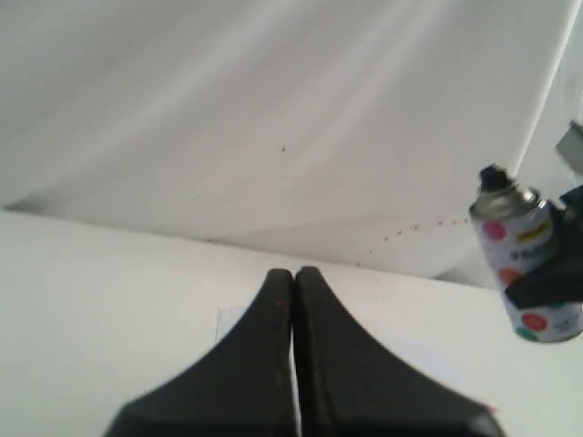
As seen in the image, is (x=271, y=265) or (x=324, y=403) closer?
(x=324, y=403)

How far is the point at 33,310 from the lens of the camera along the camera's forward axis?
48.8 centimetres

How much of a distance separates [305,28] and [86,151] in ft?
1.086

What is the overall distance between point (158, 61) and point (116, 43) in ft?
0.168

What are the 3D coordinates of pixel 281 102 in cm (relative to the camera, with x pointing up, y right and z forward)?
(13.0, -1.1, 60.5)

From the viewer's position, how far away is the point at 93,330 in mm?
485

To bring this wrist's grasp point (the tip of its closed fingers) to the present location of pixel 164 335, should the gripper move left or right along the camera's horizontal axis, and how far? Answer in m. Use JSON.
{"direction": "left", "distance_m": 0.143}

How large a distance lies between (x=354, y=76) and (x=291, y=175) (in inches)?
6.67

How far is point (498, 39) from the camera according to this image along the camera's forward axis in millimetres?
600

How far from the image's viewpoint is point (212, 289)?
610 mm

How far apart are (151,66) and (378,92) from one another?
11.75 inches

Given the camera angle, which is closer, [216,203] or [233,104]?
[233,104]

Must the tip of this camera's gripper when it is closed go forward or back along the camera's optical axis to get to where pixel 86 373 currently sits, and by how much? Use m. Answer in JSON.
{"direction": "forward", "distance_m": 0.313}

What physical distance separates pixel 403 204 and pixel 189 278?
1.155 feet

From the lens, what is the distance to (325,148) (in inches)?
25.70

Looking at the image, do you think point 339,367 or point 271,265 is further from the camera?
point 271,265

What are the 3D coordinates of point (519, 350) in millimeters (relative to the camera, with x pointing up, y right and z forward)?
(-229, 346, 683)

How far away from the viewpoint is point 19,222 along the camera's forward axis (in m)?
0.629

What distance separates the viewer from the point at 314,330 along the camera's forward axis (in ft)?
0.276

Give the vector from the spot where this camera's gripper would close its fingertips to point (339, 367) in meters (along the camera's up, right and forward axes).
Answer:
(0.006, 0.006, -0.049)

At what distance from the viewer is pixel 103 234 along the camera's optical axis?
0.661 meters

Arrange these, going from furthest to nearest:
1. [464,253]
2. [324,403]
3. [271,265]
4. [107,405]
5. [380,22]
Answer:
1. [464,253]
2. [271,265]
3. [380,22]
4. [107,405]
5. [324,403]

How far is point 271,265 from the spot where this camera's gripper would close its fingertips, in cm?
59.9

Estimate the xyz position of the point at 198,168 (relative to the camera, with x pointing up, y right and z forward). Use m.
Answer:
(0.042, -0.132, 0.643)

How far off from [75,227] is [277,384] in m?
0.671

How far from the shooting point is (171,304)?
558 mm

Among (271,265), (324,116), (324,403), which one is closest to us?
(324,403)
